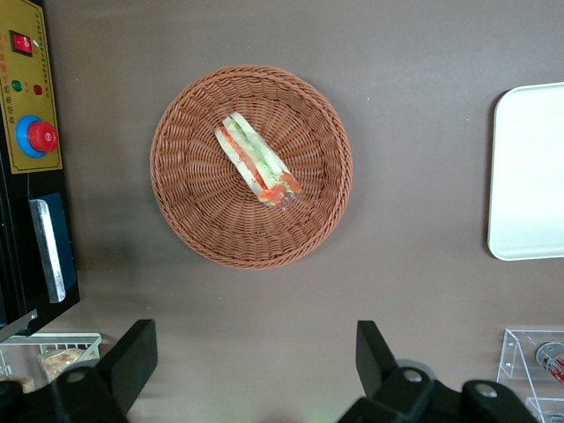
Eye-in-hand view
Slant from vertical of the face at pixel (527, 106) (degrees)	88
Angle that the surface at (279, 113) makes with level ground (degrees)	7
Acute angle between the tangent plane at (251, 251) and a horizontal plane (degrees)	56
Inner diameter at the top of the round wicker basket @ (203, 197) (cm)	27.3
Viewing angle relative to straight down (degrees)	14
